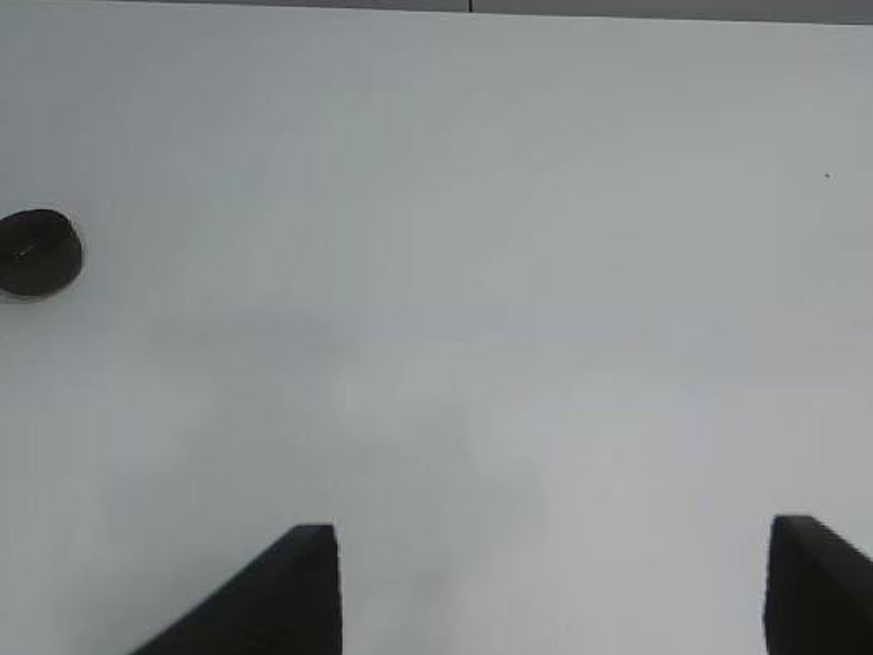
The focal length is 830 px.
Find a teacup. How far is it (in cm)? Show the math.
Pixel: (37, 253)
Edge pixels: (41, 210), (41, 298)
Apparent span = 298 − 210 = 88 px
Actual span ≈ 4.7 cm
Depth = focal length × actual span / apparent span = 830 × 4.7 / 88 = 44.3 cm
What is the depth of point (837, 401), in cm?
41.3
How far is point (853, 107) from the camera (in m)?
0.554
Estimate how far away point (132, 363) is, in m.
0.413
